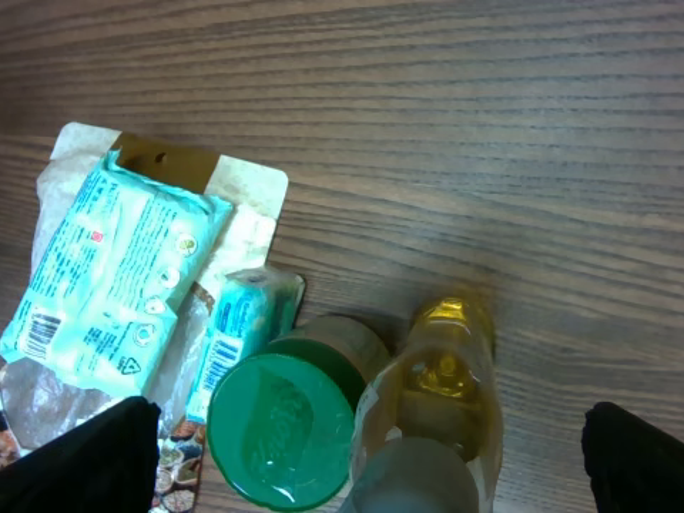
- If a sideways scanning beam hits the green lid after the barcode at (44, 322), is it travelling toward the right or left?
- Right.
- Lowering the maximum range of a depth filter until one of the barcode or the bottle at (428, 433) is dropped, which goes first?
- The barcode.
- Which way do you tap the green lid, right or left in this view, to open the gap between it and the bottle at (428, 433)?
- Left.
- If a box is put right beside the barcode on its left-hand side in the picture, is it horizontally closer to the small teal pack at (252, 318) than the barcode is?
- No.
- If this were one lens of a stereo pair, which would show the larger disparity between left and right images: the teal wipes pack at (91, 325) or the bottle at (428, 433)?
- The bottle.
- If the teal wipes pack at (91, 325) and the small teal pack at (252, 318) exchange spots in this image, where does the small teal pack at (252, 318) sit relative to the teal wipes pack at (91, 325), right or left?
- Left.
